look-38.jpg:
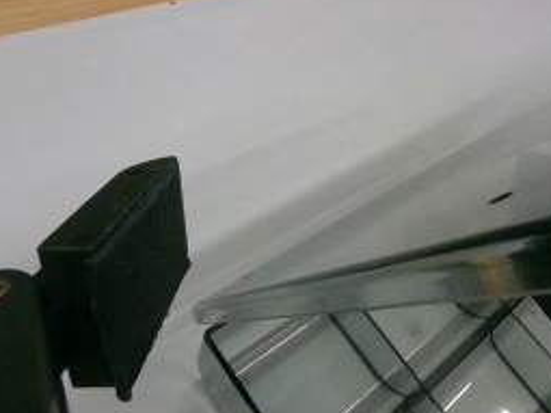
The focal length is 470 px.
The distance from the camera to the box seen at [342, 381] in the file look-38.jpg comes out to 19.2 centimeters.
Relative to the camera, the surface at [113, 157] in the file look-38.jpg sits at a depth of 22.5 centimeters.
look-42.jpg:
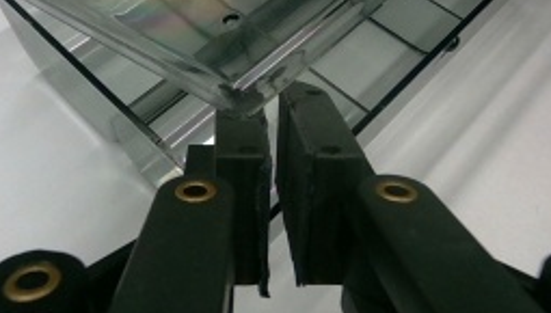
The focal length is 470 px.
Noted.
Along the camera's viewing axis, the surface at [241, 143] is 8.7 centimeters out.
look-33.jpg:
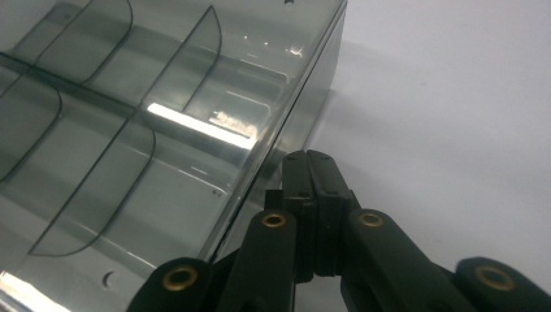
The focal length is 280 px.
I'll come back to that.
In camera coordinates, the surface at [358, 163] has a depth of 12.1 centimeters.
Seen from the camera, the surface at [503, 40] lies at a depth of 13.9 centimeters.
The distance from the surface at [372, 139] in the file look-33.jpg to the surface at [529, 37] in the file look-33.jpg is 9.8 centimeters.
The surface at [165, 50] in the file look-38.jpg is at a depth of 26.8 centimeters.
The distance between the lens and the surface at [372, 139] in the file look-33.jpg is 12.5 centimeters.
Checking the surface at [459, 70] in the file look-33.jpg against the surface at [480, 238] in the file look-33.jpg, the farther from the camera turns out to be the surface at [459, 70] in the file look-33.jpg.
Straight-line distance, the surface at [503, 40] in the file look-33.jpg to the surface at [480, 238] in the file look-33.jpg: 10.1 centimeters.
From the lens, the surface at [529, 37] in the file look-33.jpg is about 13.9 centimeters away.
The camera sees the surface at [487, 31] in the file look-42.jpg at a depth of 21.5 centimeters.
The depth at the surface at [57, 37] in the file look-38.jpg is 25.4 centimeters.
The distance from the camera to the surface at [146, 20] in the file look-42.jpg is 19.5 centimeters.
